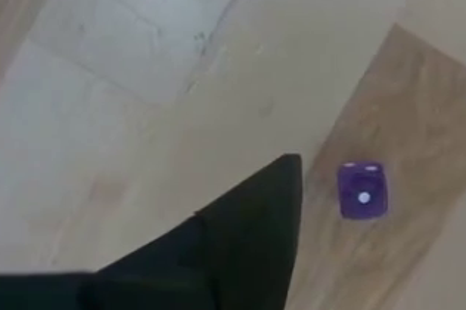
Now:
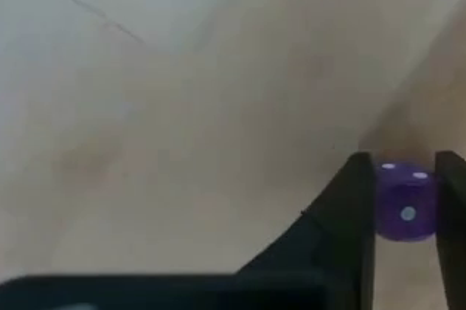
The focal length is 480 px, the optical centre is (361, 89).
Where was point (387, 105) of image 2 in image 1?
[329, 131]
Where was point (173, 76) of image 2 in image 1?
[167, 121]
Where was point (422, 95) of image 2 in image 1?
[356, 121]
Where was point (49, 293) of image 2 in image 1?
on the gripper
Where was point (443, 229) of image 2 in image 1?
on the gripper
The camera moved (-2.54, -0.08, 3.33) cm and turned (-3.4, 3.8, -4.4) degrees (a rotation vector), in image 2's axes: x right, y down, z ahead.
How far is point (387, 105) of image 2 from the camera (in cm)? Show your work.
In image 1: (329, 131)
Lens distortion: small
Without the rotation = (329, 131) rotated by (3.4, -3.8, 4.4) degrees = (295, 99)
Parallax in x = 295 - 387 = -92 px
Pixels from centre = 295 - 361 = -66 px
Depth = (focal length × move right - pixels from centre × move ahead) / parallax = (480 × (-2.54) - (-66) × 3.33) / (-92) = (-1219.2 - (-219.78)) / (-92) = -999.42 / (-92) = 10.9 cm
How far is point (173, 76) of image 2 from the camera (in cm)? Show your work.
In image 1: (167, 121)
Lens distortion: small
Without the rotation = (167, 121) rotated by (3.4, -3.8, 4.4) degrees = (128, 76)
Parallax in x = 128 - 173 = -45 px
Pixels from centre = 128 - 361 = -233 px
Depth = (focal length × move right - pixels from centre × move ahead) / parallax = (480 × (-2.54) - (-233) × 3.33) / (-45) = (-1219.2 - (-775.89)) / (-45) = -443.31 / (-45) = 9.9 cm
